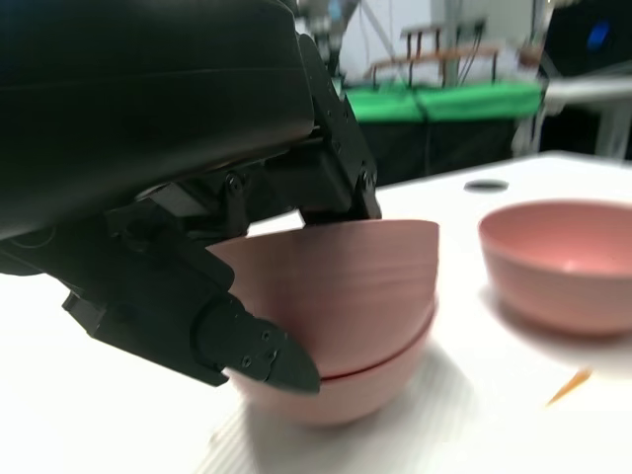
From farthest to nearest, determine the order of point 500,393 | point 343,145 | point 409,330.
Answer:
1. point 500,393
2. point 409,330
3. point 343,145

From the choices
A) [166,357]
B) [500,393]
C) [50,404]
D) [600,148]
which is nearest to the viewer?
[166,357]

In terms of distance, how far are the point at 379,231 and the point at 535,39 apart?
5.321 ft

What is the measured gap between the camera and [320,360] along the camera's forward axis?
15.0 centimetres

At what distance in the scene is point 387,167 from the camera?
3.047 ft

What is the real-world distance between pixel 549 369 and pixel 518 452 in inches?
2.46

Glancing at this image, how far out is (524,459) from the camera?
170 millimetres

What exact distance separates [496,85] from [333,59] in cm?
53.4

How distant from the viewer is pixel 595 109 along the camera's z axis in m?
1.207

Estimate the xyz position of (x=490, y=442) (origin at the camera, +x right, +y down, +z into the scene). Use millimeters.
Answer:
(78, 96, 180)

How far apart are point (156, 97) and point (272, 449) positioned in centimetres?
18.2

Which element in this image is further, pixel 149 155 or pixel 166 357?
pixel 166 357

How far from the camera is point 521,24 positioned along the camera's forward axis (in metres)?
1.294

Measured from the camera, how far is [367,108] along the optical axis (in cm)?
88.8

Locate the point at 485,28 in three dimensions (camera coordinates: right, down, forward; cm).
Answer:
(60.1, -76.7, 142.2)

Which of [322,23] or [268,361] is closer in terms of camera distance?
[268,361]

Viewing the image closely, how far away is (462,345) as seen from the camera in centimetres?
24.7

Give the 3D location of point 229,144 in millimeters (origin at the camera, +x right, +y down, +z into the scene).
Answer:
(-18, -18, 76)

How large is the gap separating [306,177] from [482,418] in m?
0.156

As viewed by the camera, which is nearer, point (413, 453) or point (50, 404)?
point (413, 453)

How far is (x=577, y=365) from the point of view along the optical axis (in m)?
0.216

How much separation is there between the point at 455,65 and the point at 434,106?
574 millimetres

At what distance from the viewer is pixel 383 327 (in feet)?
0.508
